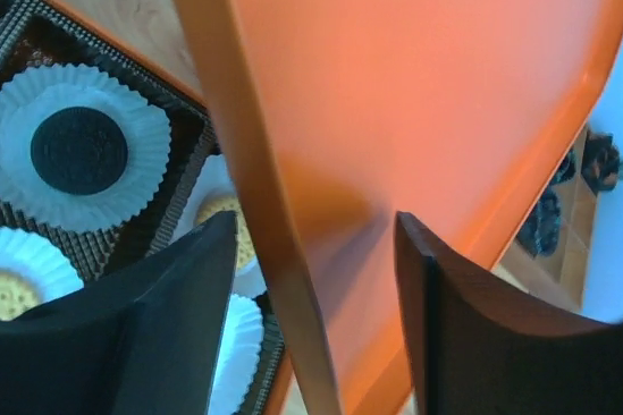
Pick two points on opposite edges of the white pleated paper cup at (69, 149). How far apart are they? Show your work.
Physical span ≈ 7.9 cm
Endpoints: (29, 215), (113, 79)
Span in the image = √((113 − 29)² + (215 − 79)²) = 160 px
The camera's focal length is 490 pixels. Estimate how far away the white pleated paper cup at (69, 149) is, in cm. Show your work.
Distance = focal length × physical span ÷ span in the image = 490 × 7.9 ÷ 160 = 24.2 cm
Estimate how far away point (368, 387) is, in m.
0.194
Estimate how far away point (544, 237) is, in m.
0.544
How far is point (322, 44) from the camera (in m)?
0.115
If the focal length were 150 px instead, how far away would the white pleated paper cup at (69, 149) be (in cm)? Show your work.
Distance = focal length × physical span ÷ span in the image = 150 × 7.9 ÷ 160 = 7.4 cm
